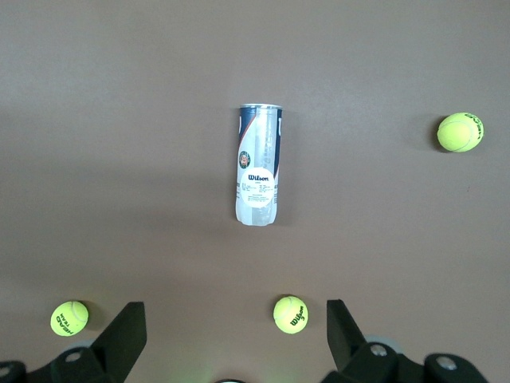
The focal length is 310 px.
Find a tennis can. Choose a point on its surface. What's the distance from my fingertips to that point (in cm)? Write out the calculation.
Where the fingertips would meet: pixel (236, 305), depth ~ 16.4 cm
Tennis can: pixel (259, 163), depth ~ 52.1 cm
Forward = object depth - fingertip depth = 52.1 - 16.4 = 35.7 cm
Right of the fingertips ~ 1.5 cm
Down from the fingertips ~ -11.0 cm
Total distance = sqrt(forward**2 + right**2 + down**2) = sqrt(35.7**2 + 1.5**2 + (-11.0)**2) = 37.4 cm
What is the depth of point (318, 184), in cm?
59.1
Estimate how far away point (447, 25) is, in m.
0.53
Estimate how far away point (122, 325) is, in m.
0.13
